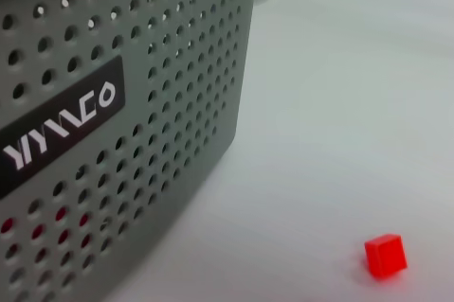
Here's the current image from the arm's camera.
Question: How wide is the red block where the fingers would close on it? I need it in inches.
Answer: about 0.7 inches

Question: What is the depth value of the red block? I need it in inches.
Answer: about 10.8 inches

